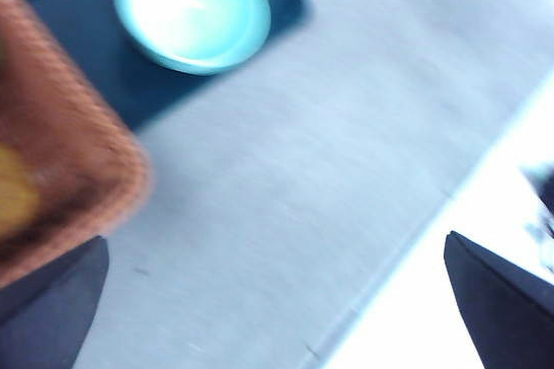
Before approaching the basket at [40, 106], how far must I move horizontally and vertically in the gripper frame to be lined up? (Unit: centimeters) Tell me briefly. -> Move the gripper 18.5cm to the left and 3.4cm down.
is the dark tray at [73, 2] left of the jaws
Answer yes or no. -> yes
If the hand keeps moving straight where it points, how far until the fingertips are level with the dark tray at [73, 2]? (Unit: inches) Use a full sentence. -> Counting only the direction the gripper points, the dark tray at [73, 2] is ahead of the jaw tips by 13.3in.
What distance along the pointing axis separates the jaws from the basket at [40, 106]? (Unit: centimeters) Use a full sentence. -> Counting only the direction the gripper points, the basket at [40, 106] is ahead of the jaw tips by 23.8cm.
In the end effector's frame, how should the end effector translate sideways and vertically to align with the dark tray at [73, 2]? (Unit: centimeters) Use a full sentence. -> It's 19.0cm to the left and 3.7cm up in the gripper's frame.
